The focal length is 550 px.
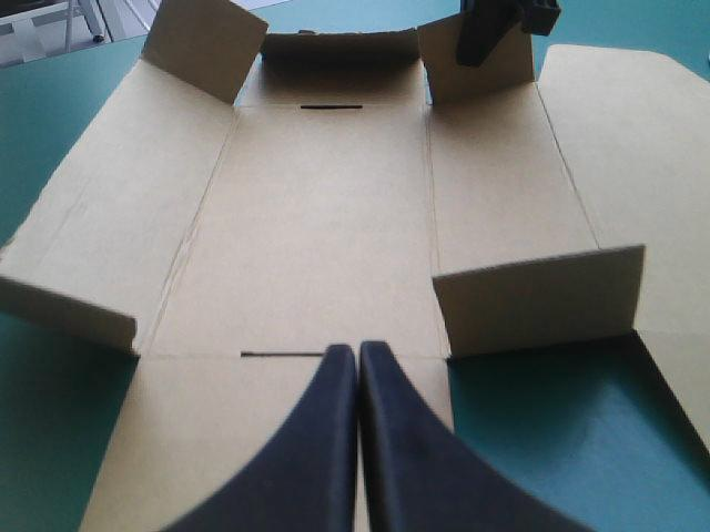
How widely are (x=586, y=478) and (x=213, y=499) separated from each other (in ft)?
0.816

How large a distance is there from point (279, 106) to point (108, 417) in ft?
1.055

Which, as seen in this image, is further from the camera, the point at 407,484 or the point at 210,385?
the point at 210,385

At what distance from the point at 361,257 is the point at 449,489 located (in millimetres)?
308

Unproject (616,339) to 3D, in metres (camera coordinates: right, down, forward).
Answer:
(0.153, 0.058, 0.319)

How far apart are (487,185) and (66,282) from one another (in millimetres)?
291

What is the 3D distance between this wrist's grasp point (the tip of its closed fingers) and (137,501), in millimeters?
200

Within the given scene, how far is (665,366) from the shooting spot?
30.2 cm

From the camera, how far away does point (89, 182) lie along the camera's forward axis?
358 mm

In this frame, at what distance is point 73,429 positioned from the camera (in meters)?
0.292

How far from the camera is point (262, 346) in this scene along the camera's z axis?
0.324 m

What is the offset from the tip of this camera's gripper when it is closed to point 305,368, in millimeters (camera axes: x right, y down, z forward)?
(-27, 42, 192)

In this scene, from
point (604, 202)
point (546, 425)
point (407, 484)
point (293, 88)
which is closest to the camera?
point (407, 484)

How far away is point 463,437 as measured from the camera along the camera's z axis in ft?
0.919

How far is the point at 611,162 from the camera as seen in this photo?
0.437m

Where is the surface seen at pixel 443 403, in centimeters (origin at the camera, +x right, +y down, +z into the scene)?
(4.9, 8.8, 29.3)

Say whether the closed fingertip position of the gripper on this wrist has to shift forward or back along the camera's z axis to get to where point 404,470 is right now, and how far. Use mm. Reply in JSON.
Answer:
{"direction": "back", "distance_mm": 49}

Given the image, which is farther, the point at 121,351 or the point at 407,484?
the point at 121,351

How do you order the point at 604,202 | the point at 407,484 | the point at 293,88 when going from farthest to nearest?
the point at 293,88
the point at 604,202
the point at 407,484

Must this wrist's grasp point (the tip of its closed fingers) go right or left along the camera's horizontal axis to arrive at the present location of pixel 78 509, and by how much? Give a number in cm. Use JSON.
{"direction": "left", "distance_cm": 13.1}

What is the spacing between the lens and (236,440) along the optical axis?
0.283m

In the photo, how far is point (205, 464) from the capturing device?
0.274 meters

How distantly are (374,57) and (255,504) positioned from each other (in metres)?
0.550

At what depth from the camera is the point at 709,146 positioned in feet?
1.471

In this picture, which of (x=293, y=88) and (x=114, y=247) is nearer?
(x=114, y=247)

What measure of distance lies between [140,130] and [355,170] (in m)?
0.167

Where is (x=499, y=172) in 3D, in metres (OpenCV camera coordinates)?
(0.116, -0.052, 0.428)
